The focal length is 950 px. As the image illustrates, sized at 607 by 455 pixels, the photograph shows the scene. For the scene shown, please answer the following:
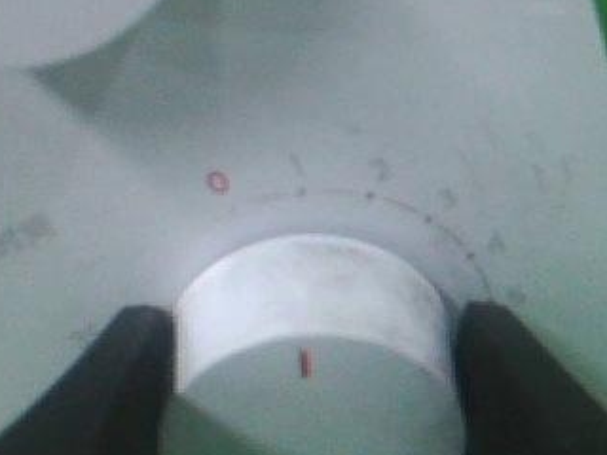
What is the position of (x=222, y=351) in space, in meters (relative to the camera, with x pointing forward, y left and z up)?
(0.105, 0.009, -0.013)

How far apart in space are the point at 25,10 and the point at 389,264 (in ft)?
0.173

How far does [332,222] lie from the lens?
0.374ft

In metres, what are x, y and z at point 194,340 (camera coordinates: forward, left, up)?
(0.110, 0.012, -0.013)

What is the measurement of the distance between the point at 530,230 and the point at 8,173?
0.203 ft

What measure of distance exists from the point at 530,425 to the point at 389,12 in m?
0.044

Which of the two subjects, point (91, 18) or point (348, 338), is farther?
point (348, 338)

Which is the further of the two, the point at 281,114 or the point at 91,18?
the point at 281,114

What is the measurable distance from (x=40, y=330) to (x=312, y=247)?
0.036 m

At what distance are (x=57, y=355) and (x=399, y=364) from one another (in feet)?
0.147

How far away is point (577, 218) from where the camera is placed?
0.116 m

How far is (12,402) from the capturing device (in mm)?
127

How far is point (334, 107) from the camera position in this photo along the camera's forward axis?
10.5 cm

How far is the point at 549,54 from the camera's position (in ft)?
0.340

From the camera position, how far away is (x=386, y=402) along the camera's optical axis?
0.357 feet

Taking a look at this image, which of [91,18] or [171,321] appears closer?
[91,18]

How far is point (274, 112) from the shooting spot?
0.105m

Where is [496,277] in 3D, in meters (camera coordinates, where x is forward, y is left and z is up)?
(0.120, -0.024, -0.006)

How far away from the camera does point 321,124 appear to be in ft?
0.349

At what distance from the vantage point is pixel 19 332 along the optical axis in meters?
0.120
